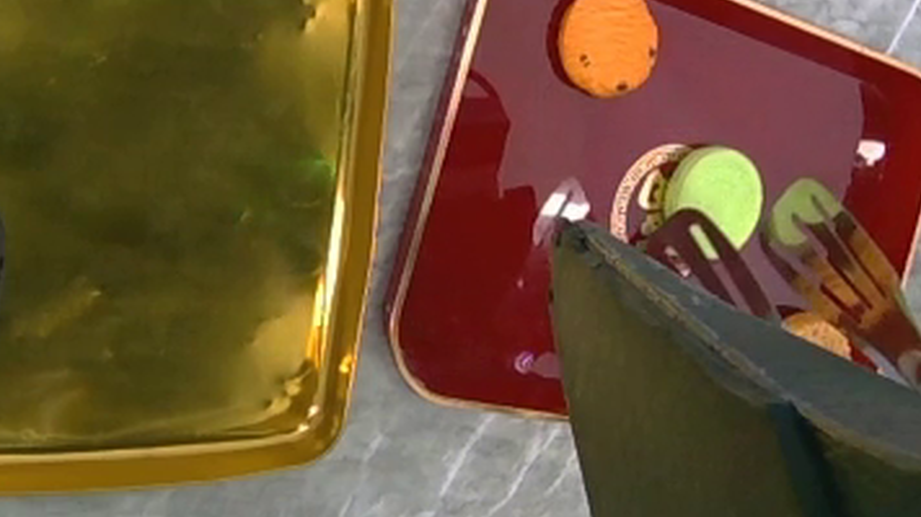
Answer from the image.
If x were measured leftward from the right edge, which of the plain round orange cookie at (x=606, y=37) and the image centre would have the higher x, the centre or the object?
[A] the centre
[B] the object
A
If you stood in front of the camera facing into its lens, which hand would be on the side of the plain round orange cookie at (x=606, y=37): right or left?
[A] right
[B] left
B
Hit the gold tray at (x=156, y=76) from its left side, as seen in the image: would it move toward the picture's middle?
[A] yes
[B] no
A
